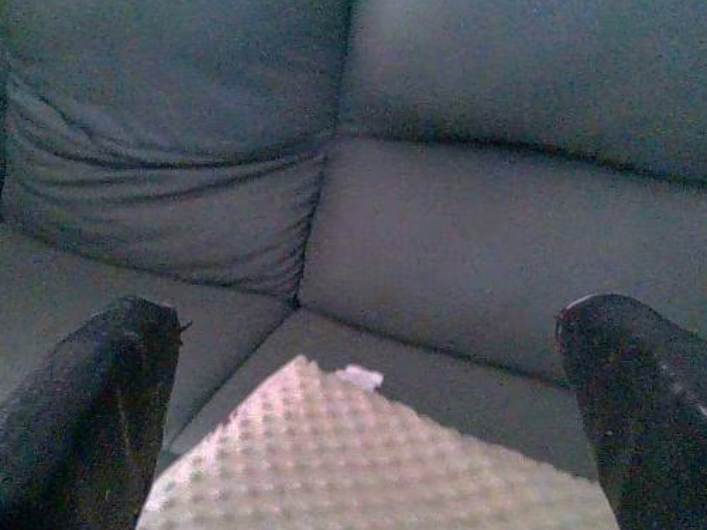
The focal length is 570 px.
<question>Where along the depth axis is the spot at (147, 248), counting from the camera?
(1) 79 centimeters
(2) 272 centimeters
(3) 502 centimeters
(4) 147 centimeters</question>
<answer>1</answer>
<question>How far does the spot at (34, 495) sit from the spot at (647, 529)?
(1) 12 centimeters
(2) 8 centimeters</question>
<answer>2</answer>
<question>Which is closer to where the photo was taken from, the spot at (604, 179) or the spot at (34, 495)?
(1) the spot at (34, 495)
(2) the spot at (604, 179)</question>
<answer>1</answer>
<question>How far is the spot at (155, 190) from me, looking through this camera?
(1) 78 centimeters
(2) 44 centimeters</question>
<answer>1</answer>
